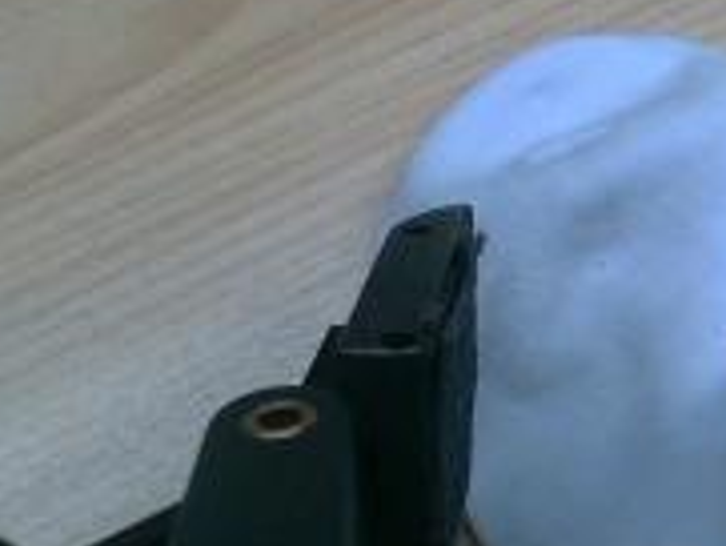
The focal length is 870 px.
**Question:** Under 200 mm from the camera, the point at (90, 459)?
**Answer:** yes

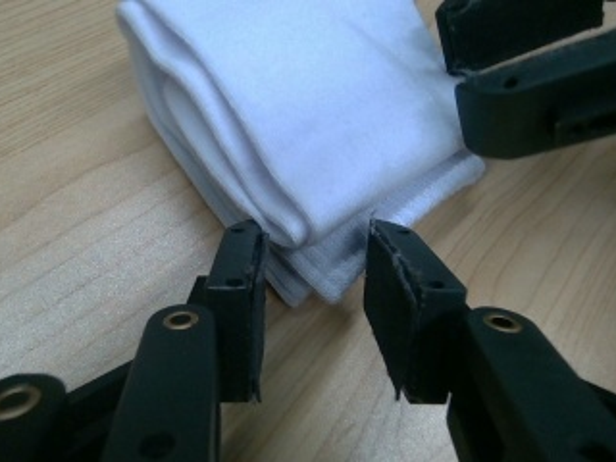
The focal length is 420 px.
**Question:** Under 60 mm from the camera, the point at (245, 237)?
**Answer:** no

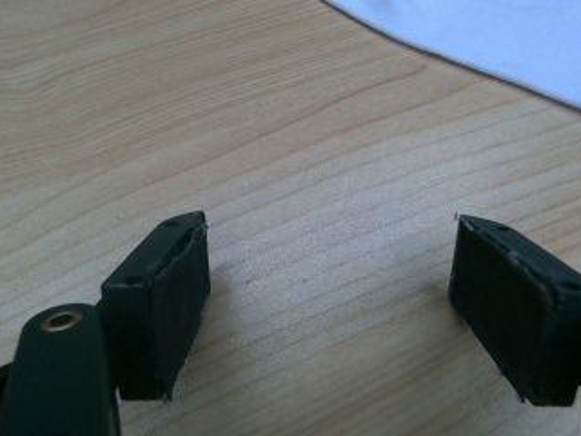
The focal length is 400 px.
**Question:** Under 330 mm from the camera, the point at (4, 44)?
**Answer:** yes

